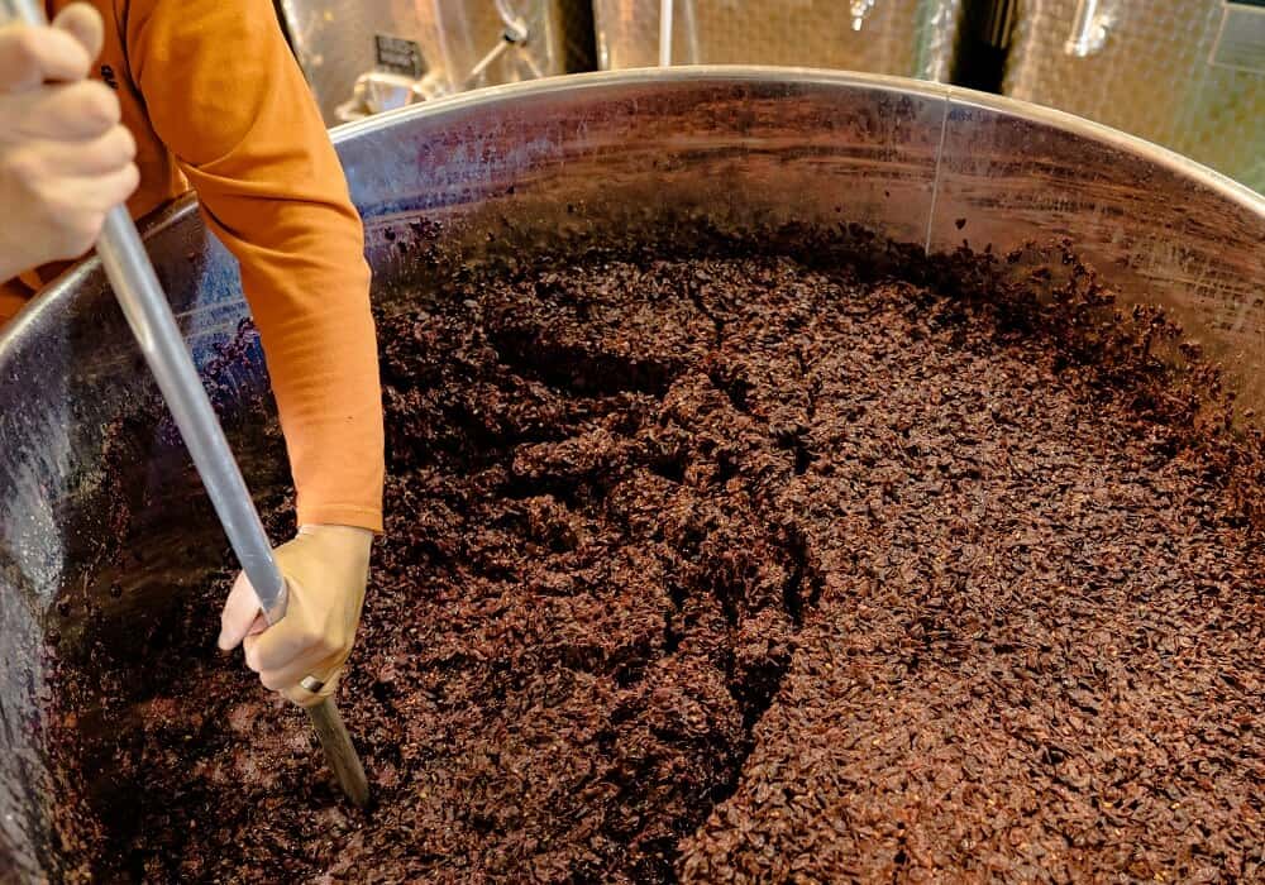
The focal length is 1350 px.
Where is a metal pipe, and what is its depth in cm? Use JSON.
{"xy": [191, 403], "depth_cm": 96.4}
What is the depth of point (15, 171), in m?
0.903
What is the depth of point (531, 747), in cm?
132.5
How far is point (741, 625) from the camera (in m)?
1.379
